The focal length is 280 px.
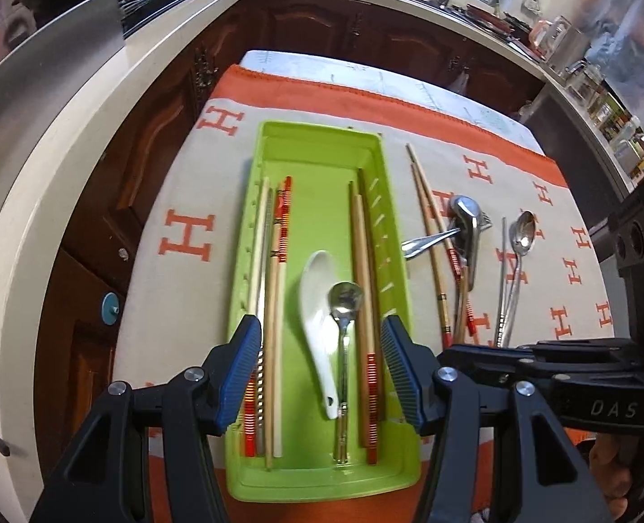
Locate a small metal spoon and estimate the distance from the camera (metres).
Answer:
[345,298], 0.207 metres

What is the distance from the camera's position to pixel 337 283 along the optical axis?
0.695ft

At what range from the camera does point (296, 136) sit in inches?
9.71

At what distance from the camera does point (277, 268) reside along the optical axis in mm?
217

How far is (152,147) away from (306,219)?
253 mm

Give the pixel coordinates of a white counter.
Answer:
(59, 151)

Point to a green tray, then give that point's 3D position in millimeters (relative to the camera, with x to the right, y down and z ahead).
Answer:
[316,131], at (-5, -124, 243)

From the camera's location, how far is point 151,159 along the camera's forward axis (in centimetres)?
30.8

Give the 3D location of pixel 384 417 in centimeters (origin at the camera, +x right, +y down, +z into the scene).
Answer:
(4.6, 11.8, 18.2)

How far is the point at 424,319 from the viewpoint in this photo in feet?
0.752

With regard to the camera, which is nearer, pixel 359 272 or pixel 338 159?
pixel 359 272

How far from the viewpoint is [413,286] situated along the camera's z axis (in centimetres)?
24.1

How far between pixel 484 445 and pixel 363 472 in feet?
0.420

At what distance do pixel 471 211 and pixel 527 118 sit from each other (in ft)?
3.185

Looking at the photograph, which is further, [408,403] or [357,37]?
[357,37]

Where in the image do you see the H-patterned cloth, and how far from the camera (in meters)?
[186,236], 0.216 meters

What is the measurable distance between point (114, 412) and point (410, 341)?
0.104 m

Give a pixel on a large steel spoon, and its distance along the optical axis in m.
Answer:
[466, 214], 0.264 m

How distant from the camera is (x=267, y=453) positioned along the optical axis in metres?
0.158

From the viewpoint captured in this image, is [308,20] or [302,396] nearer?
[302,396]

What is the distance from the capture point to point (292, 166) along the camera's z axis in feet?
0.880

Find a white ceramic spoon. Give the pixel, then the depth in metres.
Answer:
(318, 322), 0.202 metres

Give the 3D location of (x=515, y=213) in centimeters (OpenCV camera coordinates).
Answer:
(27.5, -6.4, 31.8)
